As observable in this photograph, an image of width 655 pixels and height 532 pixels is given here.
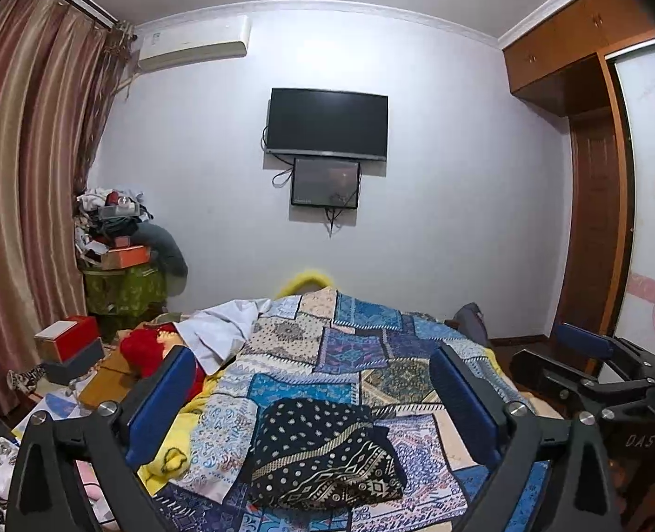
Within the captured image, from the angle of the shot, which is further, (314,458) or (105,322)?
(105,322)

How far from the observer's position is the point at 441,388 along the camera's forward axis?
0.324ft

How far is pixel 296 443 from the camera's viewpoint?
40.5cm

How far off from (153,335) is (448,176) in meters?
1.880

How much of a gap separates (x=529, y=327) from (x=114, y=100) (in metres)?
3.992

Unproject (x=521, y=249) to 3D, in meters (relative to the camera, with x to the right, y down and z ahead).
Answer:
(1.536, -0.135, 1.878)

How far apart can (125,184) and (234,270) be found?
1078mm

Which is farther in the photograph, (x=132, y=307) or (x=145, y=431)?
(x=132, y=307)

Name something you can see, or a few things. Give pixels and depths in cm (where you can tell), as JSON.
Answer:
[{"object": "patchwork bedspread", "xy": [349, 354], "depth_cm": 85.0}, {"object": "wardrobe", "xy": [591, 154]}, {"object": "cluttered stand", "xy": [124, 292], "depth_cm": 131.9}, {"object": "curtains", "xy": [10, 201]}, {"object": "TV", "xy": [328, 124], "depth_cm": 161.6}]

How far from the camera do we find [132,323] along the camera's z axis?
4.655 feet

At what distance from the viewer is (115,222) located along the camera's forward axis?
4.355 ft

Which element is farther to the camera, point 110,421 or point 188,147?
point 188,147

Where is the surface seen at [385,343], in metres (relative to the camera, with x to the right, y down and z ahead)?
(0.192, 0.254, 0.904)

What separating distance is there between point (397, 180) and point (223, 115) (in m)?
1.227

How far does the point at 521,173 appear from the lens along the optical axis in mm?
1765

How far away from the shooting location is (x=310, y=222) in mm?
1789

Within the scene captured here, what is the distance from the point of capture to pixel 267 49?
5.048 feet

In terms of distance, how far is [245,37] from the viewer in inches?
56.32
